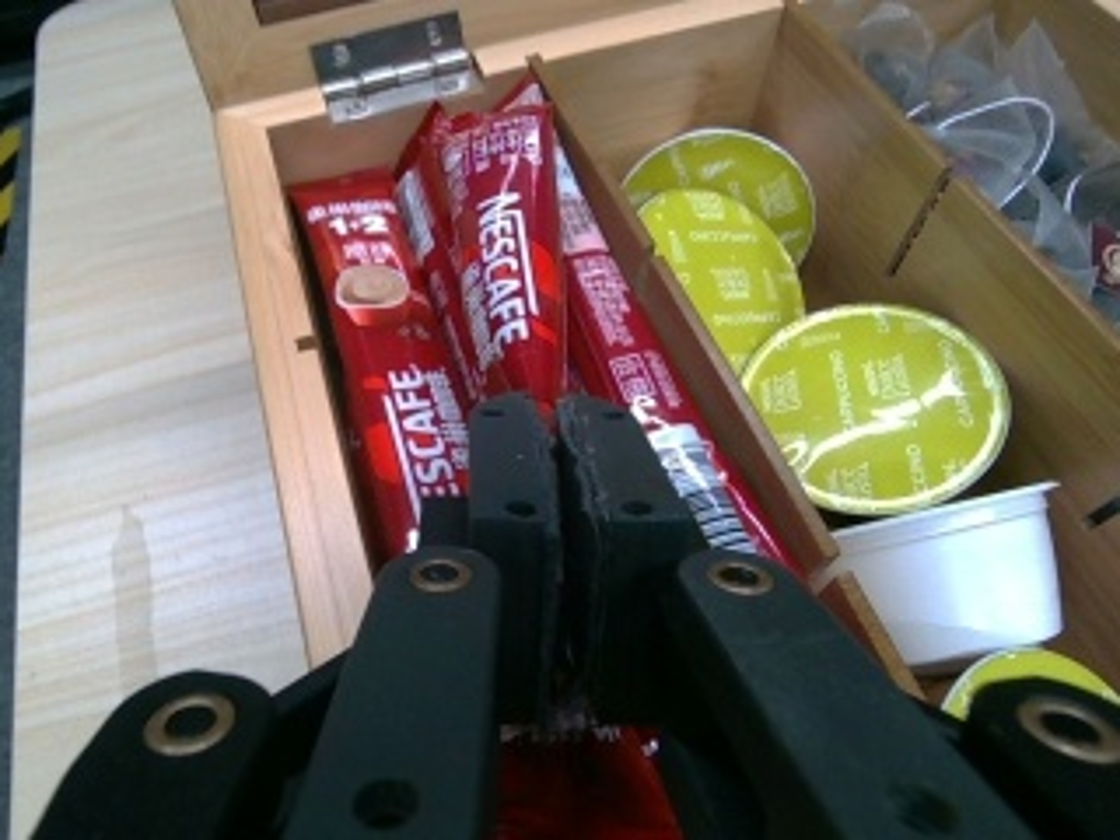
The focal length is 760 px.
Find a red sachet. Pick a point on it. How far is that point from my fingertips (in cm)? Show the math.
Where the fingertips would meet: pixel (552, 464), depth ≈ 11.2 cm
Red sachet: pixel (404, 411), depth ≈ 13.8 cm
Forward = object depth - fingertip depth = 13.8 - 11.2 = 2.6 cm
Right of the fingertips ≈ -2.4 cm
Down from the fingertips ≈ -0.8 cm
Total distance = √(forward² + right² + down²) = √(2.6² + (-2.4)² + (-0.8)²) = 3.6 cm
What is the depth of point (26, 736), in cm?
18.0
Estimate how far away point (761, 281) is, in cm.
19.0
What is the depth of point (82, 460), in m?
0.220
